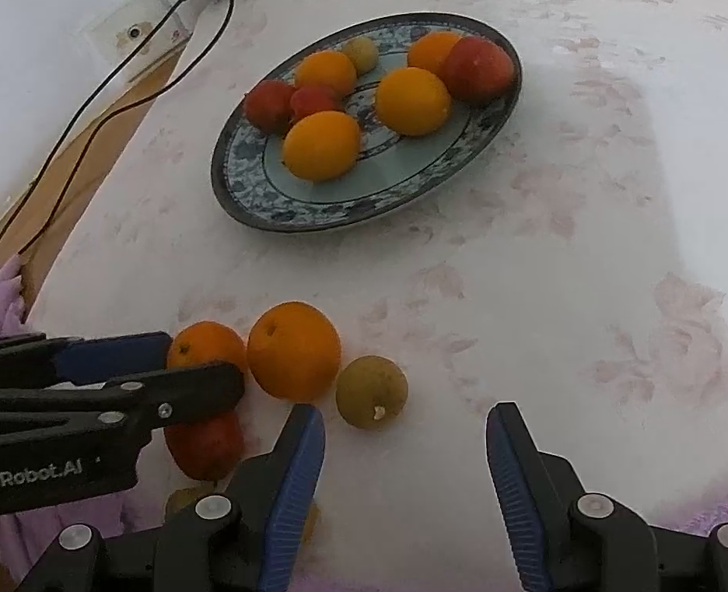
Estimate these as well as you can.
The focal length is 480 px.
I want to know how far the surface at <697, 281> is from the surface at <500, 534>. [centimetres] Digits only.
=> 11.4
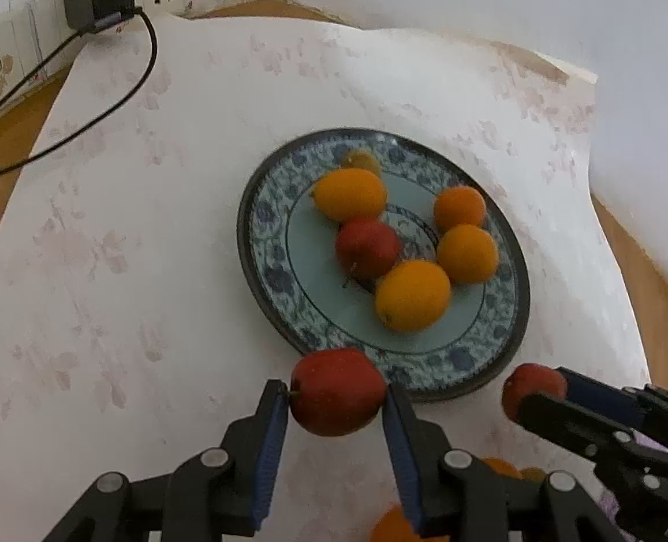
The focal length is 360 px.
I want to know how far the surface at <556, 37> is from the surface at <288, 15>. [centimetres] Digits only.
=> 31.5
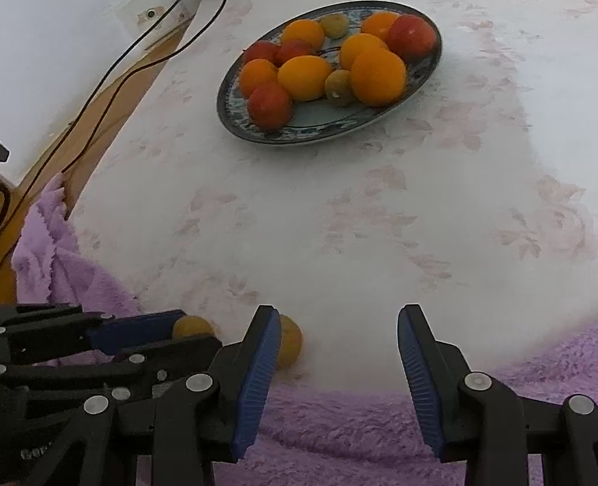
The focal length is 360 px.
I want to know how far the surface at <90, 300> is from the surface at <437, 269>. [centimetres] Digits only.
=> 23.0
